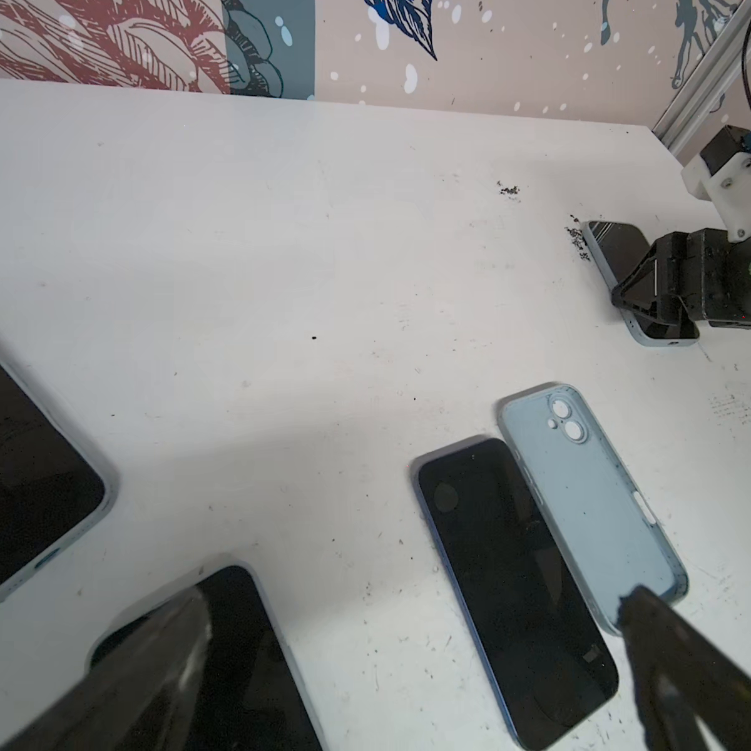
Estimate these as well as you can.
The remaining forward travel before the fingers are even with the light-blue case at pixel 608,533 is 5.7 inches.
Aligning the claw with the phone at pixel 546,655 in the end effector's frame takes 2.9 inches right and 5.8 inches down.
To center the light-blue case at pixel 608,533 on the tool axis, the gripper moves 5.3 inches right and 5.3 inches down.
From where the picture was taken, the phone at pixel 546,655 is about 9.1 inches away.
